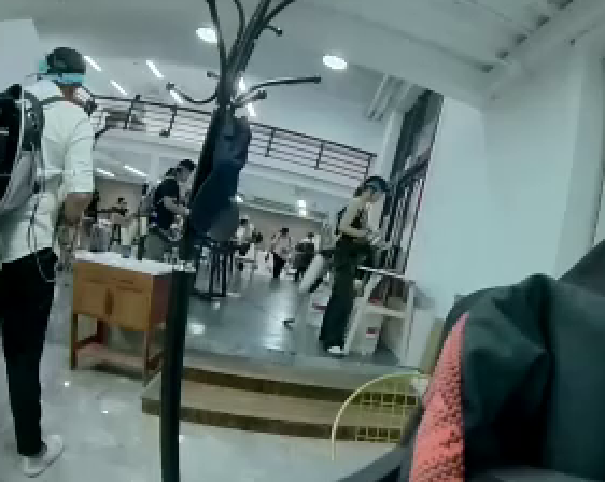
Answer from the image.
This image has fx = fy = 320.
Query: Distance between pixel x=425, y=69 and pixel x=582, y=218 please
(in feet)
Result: I get 5.9 ft.
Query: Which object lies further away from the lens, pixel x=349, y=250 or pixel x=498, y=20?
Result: Pixel x=349, y=250 sits farther back.
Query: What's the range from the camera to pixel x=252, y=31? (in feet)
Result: Around 2.6 ft.
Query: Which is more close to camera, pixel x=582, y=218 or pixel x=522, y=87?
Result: I'd say pixel x=582, y=218.
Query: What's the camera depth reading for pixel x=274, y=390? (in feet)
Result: I'd say 7.1 ft.
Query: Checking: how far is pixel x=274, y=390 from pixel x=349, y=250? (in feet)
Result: Just about 4.2 ft.
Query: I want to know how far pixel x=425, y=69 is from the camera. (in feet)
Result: I'd say 7.9 ft.
